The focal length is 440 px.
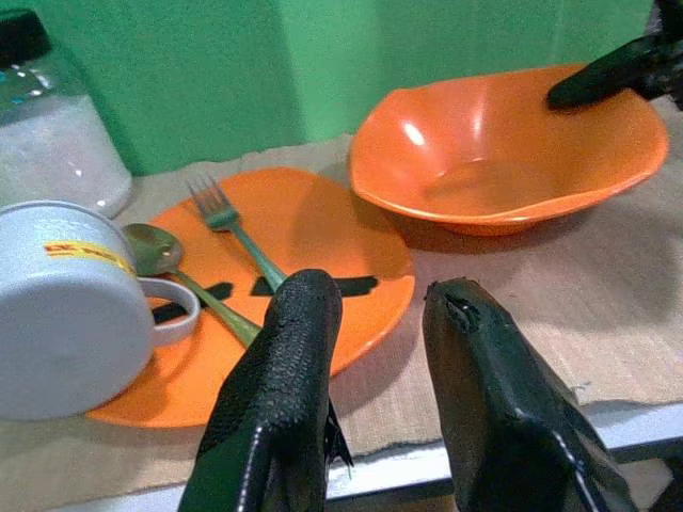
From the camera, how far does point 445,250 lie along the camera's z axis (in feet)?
0.936

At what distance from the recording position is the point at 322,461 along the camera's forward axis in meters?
0.072

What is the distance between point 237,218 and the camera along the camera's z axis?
1.093 feet

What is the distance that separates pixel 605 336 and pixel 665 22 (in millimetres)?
181

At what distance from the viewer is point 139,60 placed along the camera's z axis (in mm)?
375

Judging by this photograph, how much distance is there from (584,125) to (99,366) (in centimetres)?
33.5

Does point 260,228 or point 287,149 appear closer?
point 260,228

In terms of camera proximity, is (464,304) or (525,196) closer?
(464,304)

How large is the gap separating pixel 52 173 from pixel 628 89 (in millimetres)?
416

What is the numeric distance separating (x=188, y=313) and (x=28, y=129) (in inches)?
7.73

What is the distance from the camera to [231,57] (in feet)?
1.253

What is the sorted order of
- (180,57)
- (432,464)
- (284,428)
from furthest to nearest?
(180,57) > (432,464) > (284,428)

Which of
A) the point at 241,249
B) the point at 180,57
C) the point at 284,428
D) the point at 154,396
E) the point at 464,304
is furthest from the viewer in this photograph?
the point at 180,57

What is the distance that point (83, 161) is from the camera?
0.349 metres

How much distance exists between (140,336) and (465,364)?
17.3 cm

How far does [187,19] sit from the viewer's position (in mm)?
362

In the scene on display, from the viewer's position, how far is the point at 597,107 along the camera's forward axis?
0.302 metres

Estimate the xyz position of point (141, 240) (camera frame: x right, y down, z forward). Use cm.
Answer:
(-14.3, -1.3, 30.4)

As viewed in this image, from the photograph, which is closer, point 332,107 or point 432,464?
point 432,464

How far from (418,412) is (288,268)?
126mm

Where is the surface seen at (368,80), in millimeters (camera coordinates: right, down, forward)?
(22, -168, 408)

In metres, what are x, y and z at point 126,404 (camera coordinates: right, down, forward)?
(-0.107, 0.071, 0.212)

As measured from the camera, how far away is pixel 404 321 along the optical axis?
0.799ft
